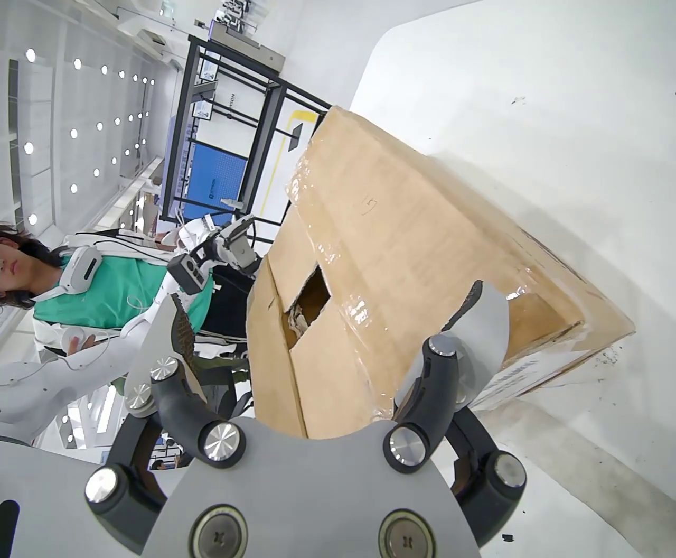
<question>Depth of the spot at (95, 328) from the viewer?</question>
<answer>That's 71.3 centimeters.</answer>
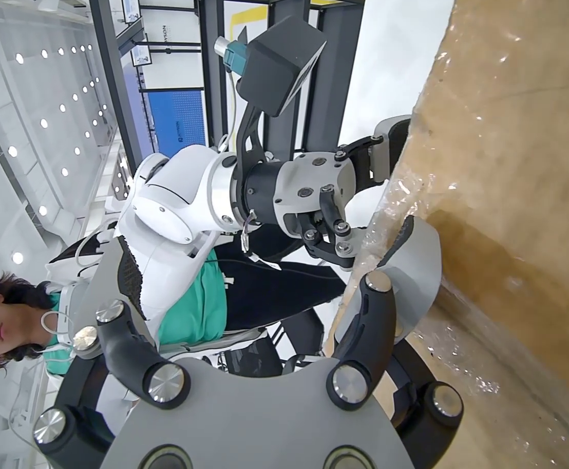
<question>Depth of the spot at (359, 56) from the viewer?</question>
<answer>That's 30.1 centimeters.</answer>
